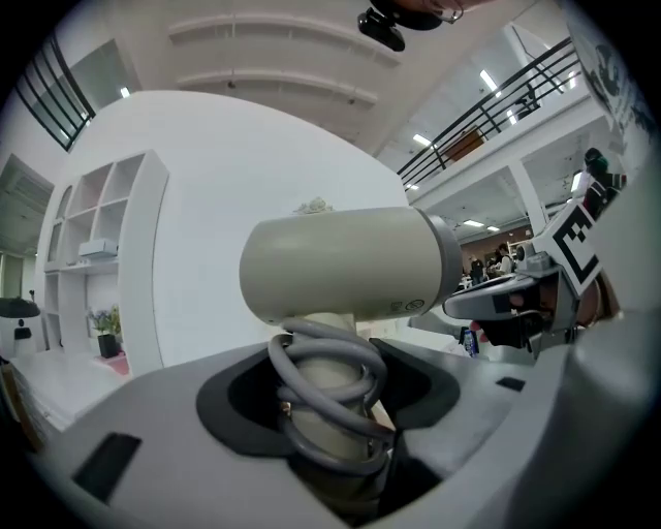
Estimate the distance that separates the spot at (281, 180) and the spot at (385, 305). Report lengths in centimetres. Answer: 101.6 centimetres.
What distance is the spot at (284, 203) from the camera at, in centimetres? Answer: 85.9 centimetres.
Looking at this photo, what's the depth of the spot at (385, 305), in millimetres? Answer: 92 millimetres.
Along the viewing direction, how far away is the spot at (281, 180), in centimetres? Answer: 87.7 centimetres.
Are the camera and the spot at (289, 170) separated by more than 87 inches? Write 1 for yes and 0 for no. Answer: 0
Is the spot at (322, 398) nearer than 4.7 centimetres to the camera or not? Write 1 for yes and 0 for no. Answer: 0
